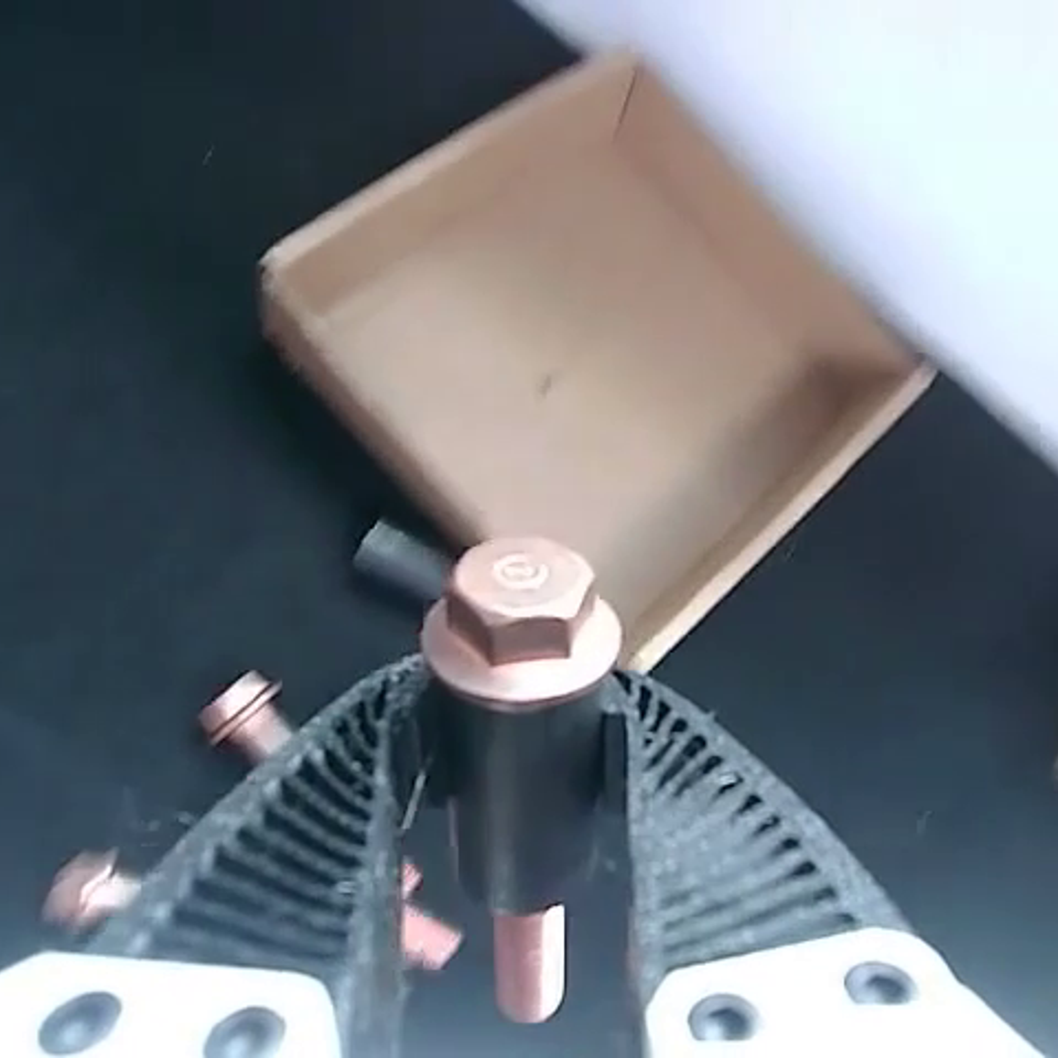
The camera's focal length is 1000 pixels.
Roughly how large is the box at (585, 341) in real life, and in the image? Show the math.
True size ≈ 16.0 cm
Edges: (415, 160), (774, 543)
Apparent size = √((774 − 415)² + (543 − 160)²) = 525 px
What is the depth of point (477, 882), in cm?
13.5
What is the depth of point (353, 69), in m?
0.36
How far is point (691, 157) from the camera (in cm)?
36.0
